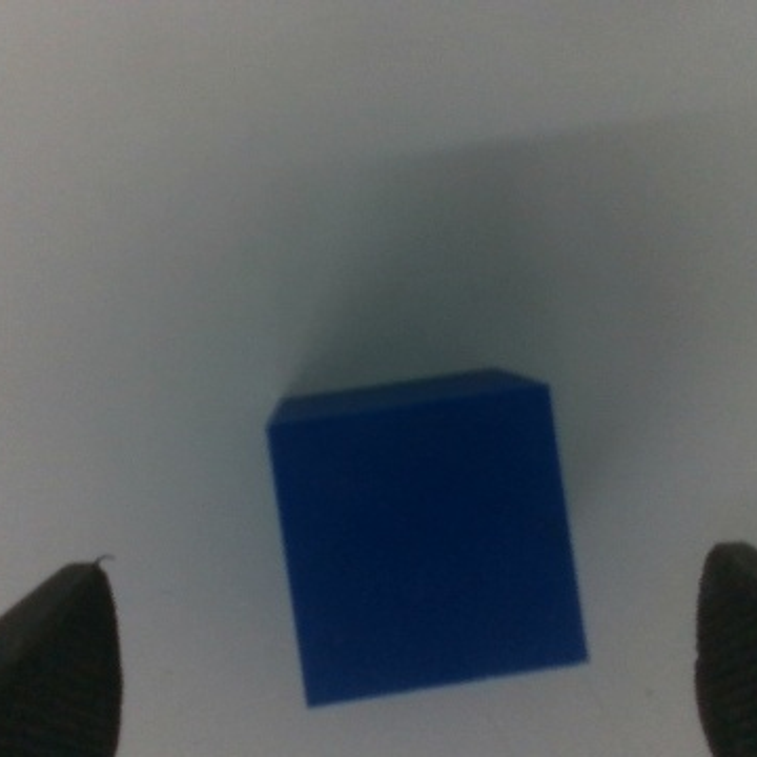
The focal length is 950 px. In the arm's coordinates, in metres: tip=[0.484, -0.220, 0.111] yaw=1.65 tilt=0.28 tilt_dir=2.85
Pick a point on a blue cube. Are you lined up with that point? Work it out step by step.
Blue cube: at (425, 533)
Going straight down, the gripper lands at: (378, 546)
Gap right in the picture ~ 0.008 m
Gap up in the picture ~ 0.002 m
Picture right, in the arm's axes = (cos(yaw), sin(yaw)) = (cos(1.65), sin(1.65)) = (-0.079, 0.997)
Picture up, in the arm's axes = (-sin(yaw), cos(yaw)) = (-0.997, -0.079)
Move = gap right * picture right + gap up * picture up = 0.008 * (-0.079, 0.997) + 0.002 * (-0.997, -0.079) = (-0.003, 0.008) m
New position = tip + move = (0.484, -0.220) + (-0.003, 0.008) = (0.481, -0.212) m
Length of the move = sqrt((-0.003)**2 + 0.008**2) = 0.009 m
Lined up (within 0.02 m)? 0.009 < 0.02, so yes
